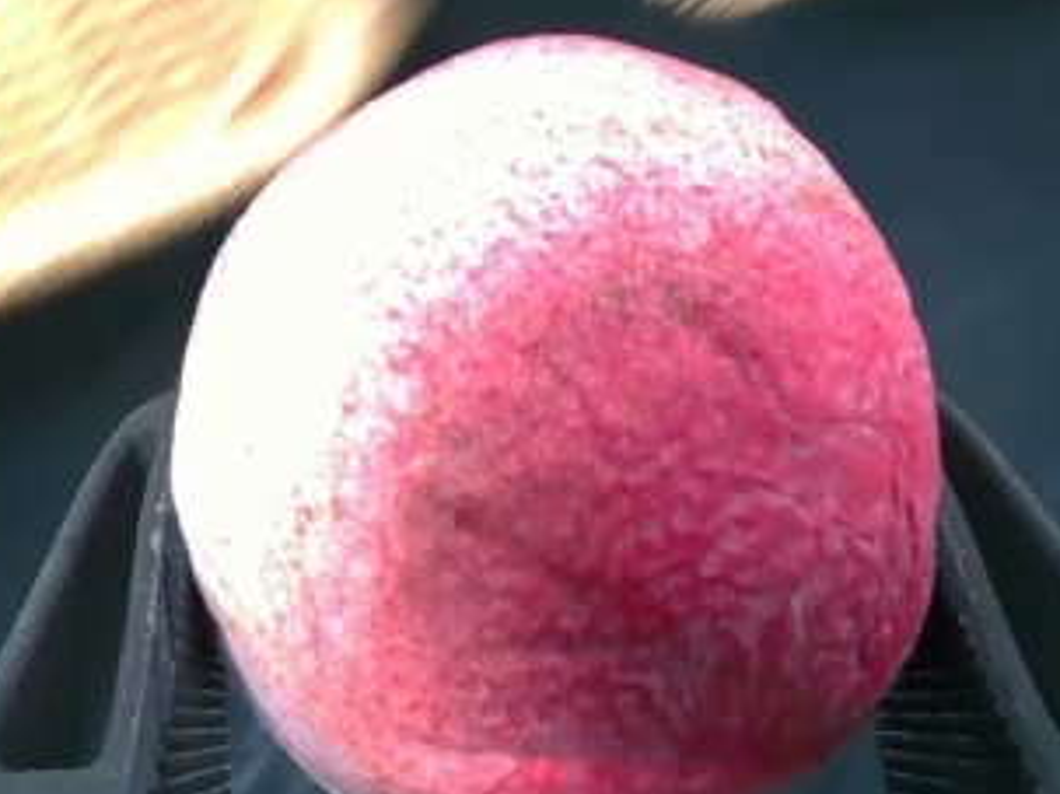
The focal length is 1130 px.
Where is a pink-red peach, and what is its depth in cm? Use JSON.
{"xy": [561, 397], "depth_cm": 8.1}
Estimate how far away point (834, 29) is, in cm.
24.9
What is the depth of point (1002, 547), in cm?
9.9
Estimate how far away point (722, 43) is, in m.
0.243
